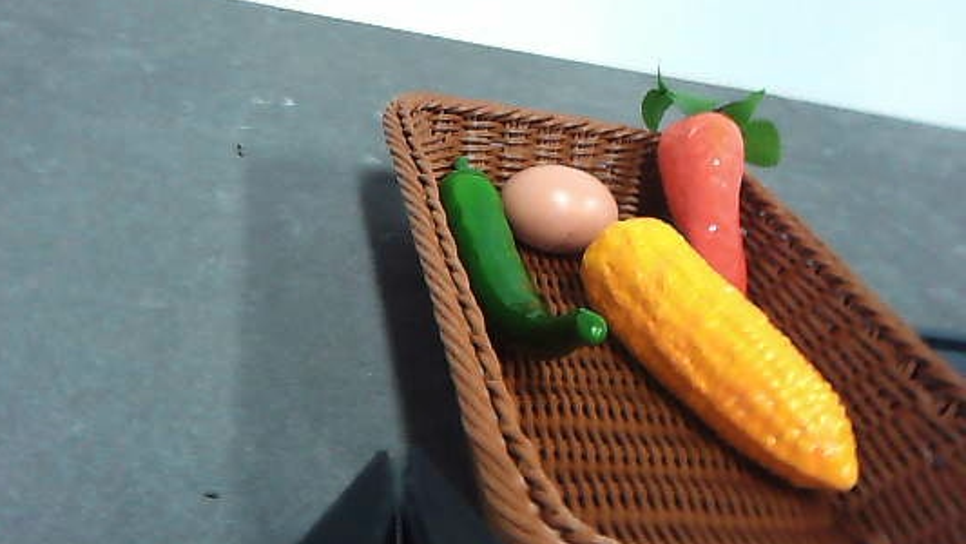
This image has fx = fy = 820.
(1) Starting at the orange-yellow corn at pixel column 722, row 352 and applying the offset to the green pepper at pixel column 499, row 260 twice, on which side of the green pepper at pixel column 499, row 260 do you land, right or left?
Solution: left
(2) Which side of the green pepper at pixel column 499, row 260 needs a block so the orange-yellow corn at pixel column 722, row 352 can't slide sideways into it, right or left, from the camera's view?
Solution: right
